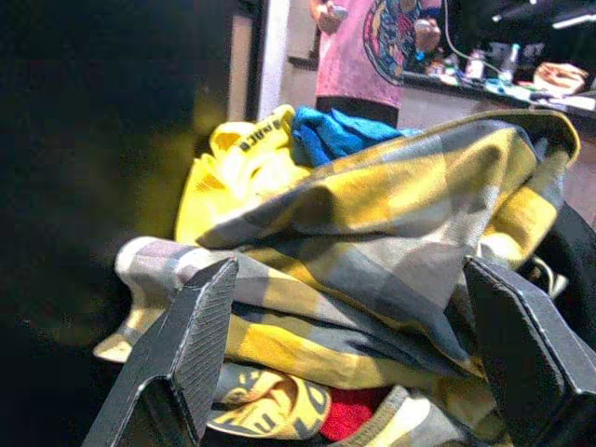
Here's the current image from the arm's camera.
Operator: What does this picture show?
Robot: A pile of colourful clothes lies in front of a gripper's dark jaws, with a person in a pink top standing in the background near a cluttered counter.
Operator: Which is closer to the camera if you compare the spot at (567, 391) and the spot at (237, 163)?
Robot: spot at (567, 391)
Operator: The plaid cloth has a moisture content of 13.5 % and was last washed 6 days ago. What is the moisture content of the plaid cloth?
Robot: The plaid cloth has a moisture content of 13.5 %.
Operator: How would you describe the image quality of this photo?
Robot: grainy and somewhat blurry
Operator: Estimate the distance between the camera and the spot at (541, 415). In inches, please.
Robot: 2.8
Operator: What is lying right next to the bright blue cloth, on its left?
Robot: a yellow garment with dark lettering
